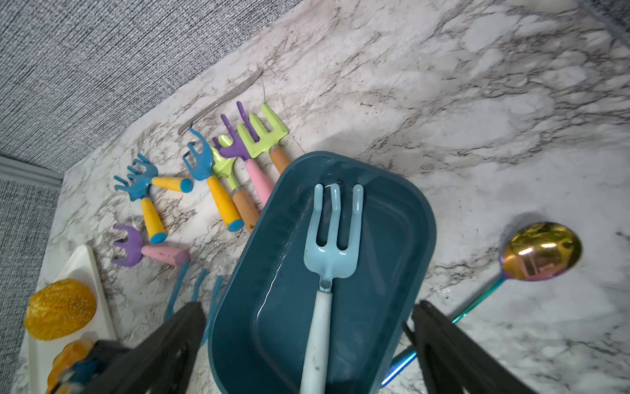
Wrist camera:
Prompt: Does the hand's line of travel pass the light blue fork-shaped rake @ (332, 246) at a distance of 1 inch or less?
Response: no

Prompt: Give the lateral move that would center the gripper on the iridescent spoon @ (542, 252). Answer in inches. Round it. Digits only. Positive means right.
Response: 7

Prompt: What is the lateral distance, with direction, from the gripper tips to the teal storage box @ (391, 238)? Answer in inches. Round it. Digits only. Positive means right.
Response: 4

Prompt: Give the along-axis distance from the fingertip plane to the iridescent spoon @ (542, 252). Answer in inches. Round it. Digits only.
Response: 3

